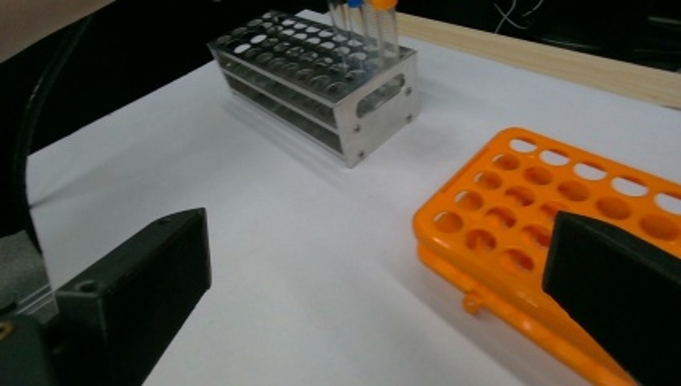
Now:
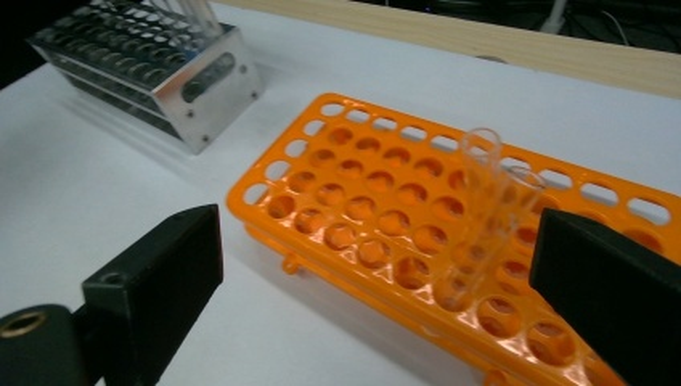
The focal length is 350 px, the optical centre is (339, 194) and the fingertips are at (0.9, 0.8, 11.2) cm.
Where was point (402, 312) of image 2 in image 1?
out of view
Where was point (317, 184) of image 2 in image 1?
[516, 220]
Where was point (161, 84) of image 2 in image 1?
[345, 97]
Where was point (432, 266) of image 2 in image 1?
out of view
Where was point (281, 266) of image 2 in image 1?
[461, 303]
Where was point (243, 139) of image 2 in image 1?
[397, 159]
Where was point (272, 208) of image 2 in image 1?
[465, 239]
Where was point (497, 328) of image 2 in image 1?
out of view
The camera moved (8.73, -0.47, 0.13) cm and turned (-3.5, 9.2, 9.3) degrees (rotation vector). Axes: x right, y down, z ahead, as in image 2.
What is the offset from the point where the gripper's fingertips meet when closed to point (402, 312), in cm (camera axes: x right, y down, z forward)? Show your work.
Same point in image 1: out of view, so can't triangulate
Depth ≈ 18.1 cm
Right of the camera = (x - centre x) × depth / focal length = (402 - 339) × 18.1 / 350 = 3.3 cm
Down from the camera = (y - centre y) × depth / focal length = (312 - 194) × 18.1 / 350 = 6.1 cm
From the fingertips = (right, down, depth) - fingertips = (3.3, 6.1, 18.1) - (0.9, 0.8, 11.2) = (2.4, 5.3, 6.9) cm
Between the fingers? no
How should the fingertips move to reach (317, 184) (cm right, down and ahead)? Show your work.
Same point in image 1: (516, 220)
Lens distortion: small
Corrected for the turn = (516, 220) rotated by (3.5, -9.2, -9.3) degrees = (450, 175)
Shift in x = 450 - 317 = 133 px
Pixels from centre = 450 - 339 = 111 px
Depth = (focal length × move right - pixels from centre × move ahead) / shift = (350 × 8.73 - 111 × 0.13) / 133 = (3055.5 - 14.43) / 133 = 3041.07 / 133 = 22.9 cm
Right of the camera = (x - centre x) × depth / focal length = (317 - 339) × 22.9 / 350 = -1.4 cm
Down from the camera = (y - centre y) × depth / focal length = (184 - 194) × 22.9 / 350 = -0.7 cm
From the fingertips = (right, down, depth) - fingertips = (-1.4, -0.7, 22.9) - (0.9, 0.8, 11.2) = (-2.3, -1.5, 11.7) cm
Between the fingers? no
